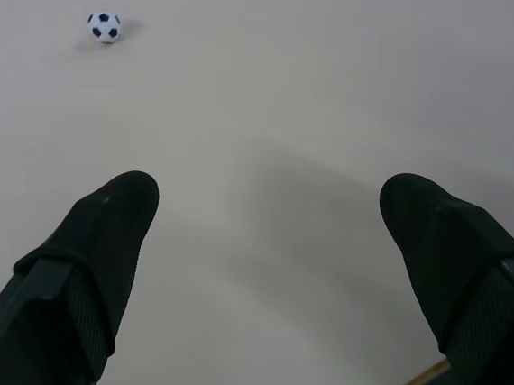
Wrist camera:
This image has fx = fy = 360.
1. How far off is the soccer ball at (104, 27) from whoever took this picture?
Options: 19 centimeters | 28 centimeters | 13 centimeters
28 centimeters
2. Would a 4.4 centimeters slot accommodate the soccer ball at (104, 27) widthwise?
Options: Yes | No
Yes
